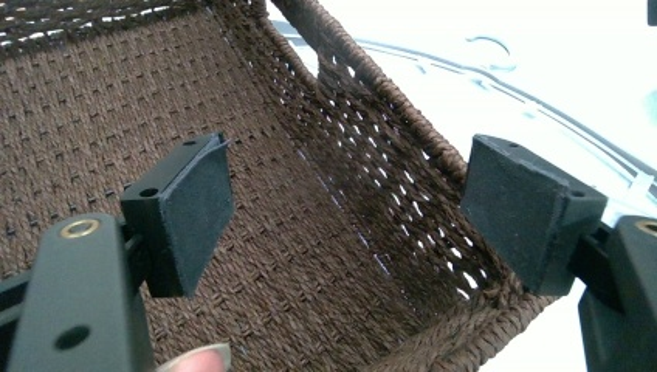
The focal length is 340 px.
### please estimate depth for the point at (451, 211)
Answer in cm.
Roughly 14.6 centimetres

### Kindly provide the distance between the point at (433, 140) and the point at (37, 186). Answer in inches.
Roughly 10.1 inches

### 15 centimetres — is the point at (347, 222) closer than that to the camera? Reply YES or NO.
NO

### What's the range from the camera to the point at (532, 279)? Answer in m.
Roughly 0.083 metres

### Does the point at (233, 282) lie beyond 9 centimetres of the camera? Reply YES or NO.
YES

